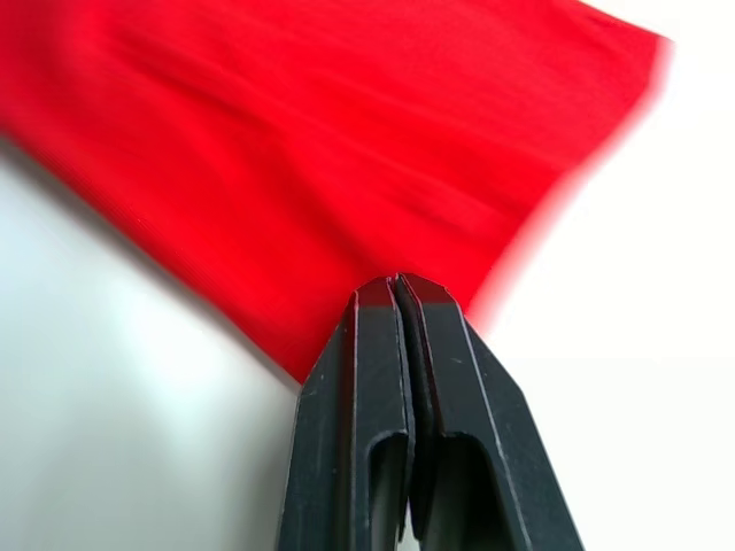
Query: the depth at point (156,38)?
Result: about 127 mm
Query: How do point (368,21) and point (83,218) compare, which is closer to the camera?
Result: point (83,218)
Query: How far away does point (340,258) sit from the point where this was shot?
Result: about 102 mm
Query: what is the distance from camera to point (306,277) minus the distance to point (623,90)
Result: about -54 mm
